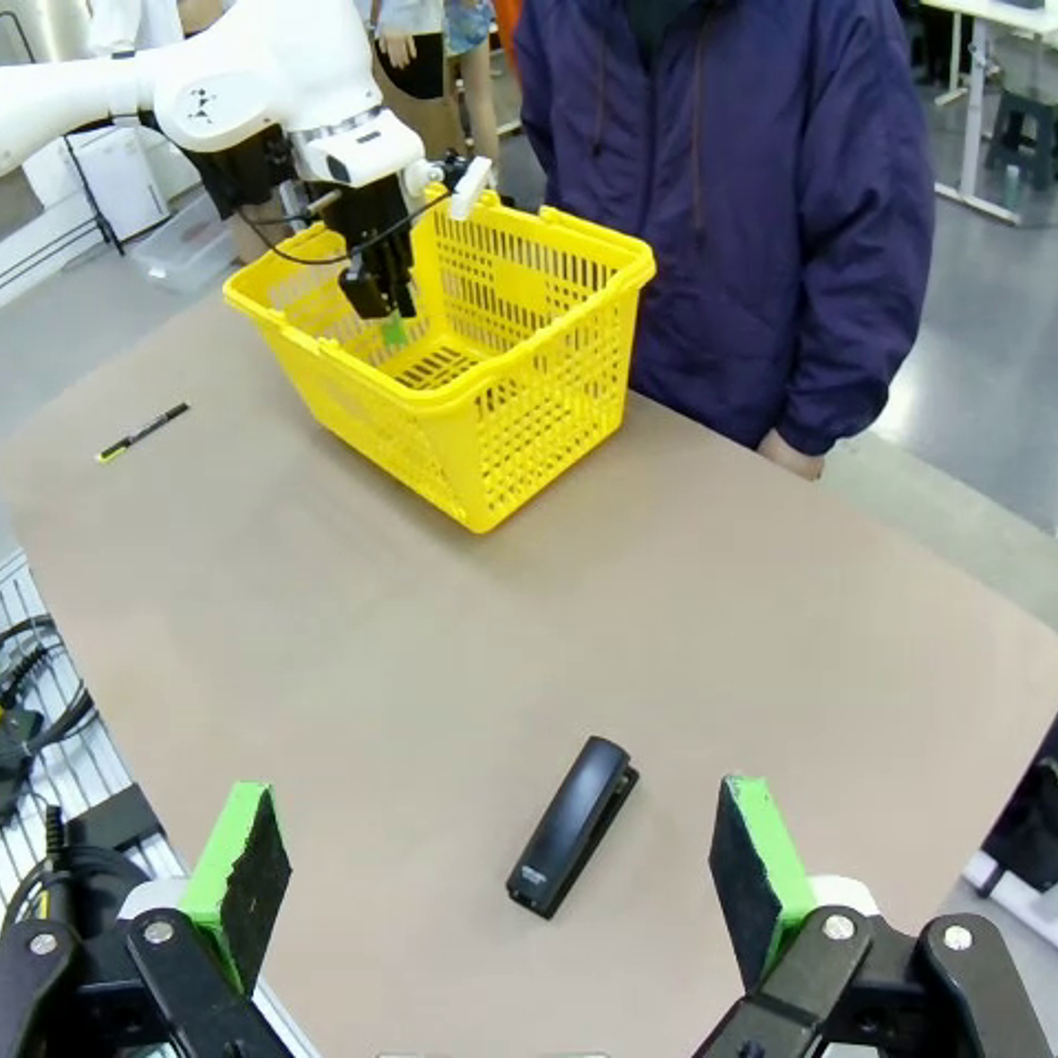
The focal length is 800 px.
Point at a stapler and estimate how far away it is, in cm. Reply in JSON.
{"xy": [576, 827], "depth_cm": 46.9}
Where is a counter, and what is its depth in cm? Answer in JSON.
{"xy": [446, 686], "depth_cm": 61.0}
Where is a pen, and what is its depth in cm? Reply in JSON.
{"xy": [139, 433], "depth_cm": 93.1}
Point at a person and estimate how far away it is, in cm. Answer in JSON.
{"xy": [730, 199], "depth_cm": 61.0}
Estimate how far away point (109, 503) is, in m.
0.85
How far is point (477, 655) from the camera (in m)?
0.62
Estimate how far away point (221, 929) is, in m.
0.10
